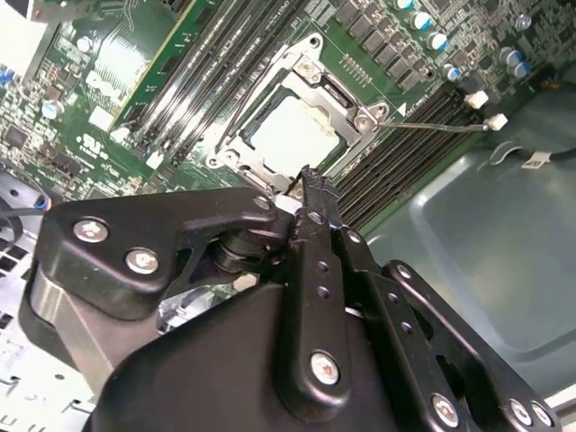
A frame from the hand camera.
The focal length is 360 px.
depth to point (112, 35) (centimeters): 19
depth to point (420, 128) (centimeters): 22
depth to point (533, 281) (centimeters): 16
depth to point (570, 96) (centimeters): 19
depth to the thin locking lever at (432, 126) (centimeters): 19
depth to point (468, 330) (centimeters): 10
